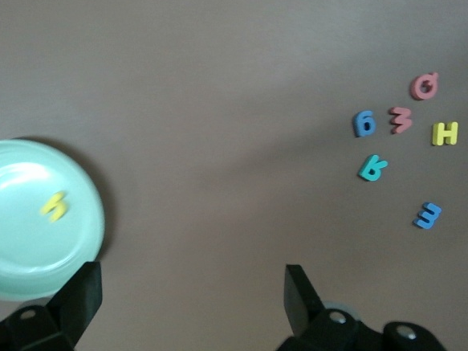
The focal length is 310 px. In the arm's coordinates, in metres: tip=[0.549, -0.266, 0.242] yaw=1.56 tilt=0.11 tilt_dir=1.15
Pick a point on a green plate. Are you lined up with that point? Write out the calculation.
Green plate: pixel (2, 238)
Going straight down, the gripper lands at: (187, 185)
Gap right in the image ≈ -0.237 m
Gap up in the image ≈ -0.061 m
Image right, in the arm's axes = (cos(yaw), sin(yaw)) = (cos(1.56), sin(1.56)) = (0.011, 1.000)
Image up, in the arm's axes = (-sin(yaw), cos(yaw)) = (-1.000, 0.011)
Move = gap right × image right + gap up × image up = -0.237 × (0.011, 1.000) + (-0.061) × (-1.000, 0.011) = (0.058, -0.238) m
Target = tip + move = (0.549, -0.266) + (0.058, -0.238) = (0.607, -0.504) m
Length of the move = √(0.058² + (-0.238)²) = 0.245 m
Lined up (within 0.02 m)? 0.245 ≥ 0.02, so no
